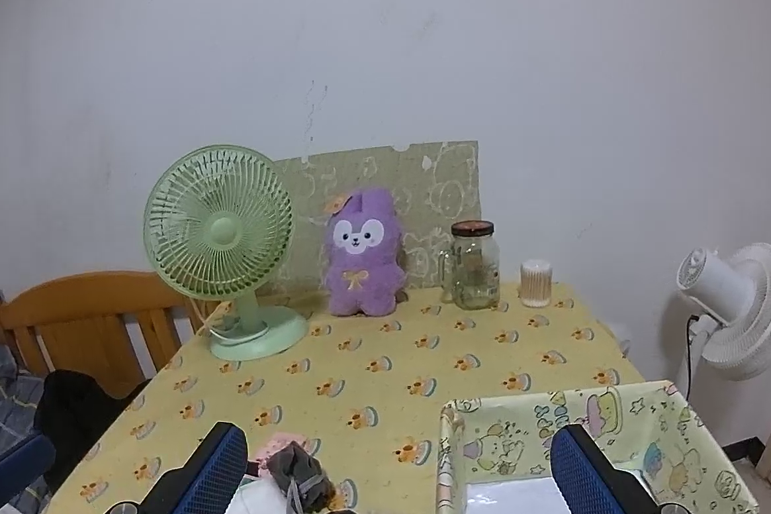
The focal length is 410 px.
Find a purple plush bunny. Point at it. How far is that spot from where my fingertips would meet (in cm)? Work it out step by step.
Where the fingertips would meet: pixel (401, 429), depth ≈ 12.9 cm
Purple plush bunny: pixel (362, 280), depth ≈ 68.8 cm
Forward = object depth - fingertip depth = 68.8 - 12.9 = 55.9 cm
Right of the fingertips ≈ -6.2 cm
Down from the fingertips ≈ -9.8 cm
Total distance = sqrt(forward^2 + right^2 + down^2) = sqrt(55.9^2 + (-6.2)^2 + (-9.8)^2) = 57.1 cm
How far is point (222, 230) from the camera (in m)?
0.485
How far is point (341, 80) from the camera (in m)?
0.653
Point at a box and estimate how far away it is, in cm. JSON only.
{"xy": [645, 426], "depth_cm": 29.4}
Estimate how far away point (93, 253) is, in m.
0.792
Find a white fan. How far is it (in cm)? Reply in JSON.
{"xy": [748, 292], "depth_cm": 57.1}
